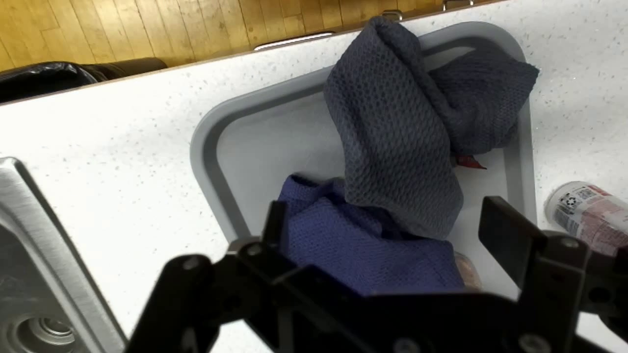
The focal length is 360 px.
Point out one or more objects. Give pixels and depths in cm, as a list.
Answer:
- purple-blue cloth [362,250]: 31.0 cm
- dark grey cloth [393,127]: 26.5 cm

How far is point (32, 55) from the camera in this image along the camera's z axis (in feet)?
3.545

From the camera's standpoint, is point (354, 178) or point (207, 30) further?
point (207, 30)

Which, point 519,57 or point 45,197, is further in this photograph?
point 45,197

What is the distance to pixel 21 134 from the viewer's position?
31.3cm

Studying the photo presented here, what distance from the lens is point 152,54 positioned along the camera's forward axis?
110.1cm

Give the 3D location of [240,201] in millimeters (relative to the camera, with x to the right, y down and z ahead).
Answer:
(-76, 28, 351)

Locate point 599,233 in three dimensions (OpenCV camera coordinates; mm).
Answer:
(252, 54, 320)

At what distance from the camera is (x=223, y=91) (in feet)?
1.020

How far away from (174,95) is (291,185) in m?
0.128

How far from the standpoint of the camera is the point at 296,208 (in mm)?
339

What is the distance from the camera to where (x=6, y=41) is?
41.79 inches

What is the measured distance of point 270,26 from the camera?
1.094 metres

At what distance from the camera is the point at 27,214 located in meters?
0.341

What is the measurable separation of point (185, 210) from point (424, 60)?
26.3 cm

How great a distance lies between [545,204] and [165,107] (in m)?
0.396

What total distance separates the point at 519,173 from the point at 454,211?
87 millimetres

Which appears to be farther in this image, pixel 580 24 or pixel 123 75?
pixel 123 75
